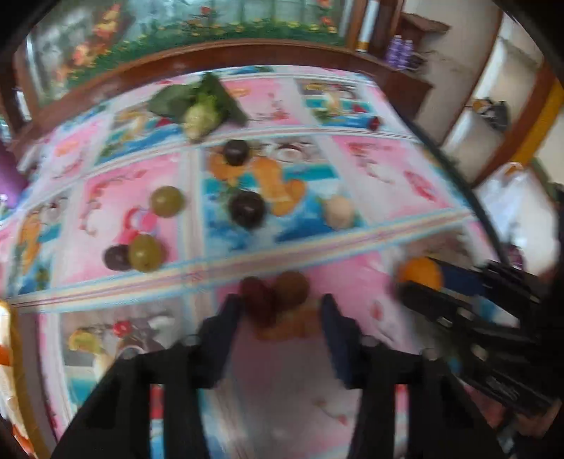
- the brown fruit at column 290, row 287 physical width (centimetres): 2.1
